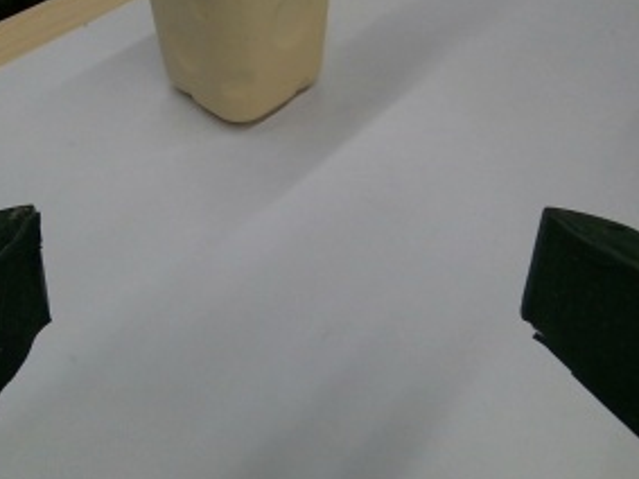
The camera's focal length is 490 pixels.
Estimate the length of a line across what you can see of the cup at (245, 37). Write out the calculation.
Physical span ≈ 9.6 cm
Opposite edges: (159, 37), (324, 37)
Apparent span = 324 - 159 = 165 px
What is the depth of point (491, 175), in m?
0.267
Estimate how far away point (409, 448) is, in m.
0.185
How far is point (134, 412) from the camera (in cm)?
19.7
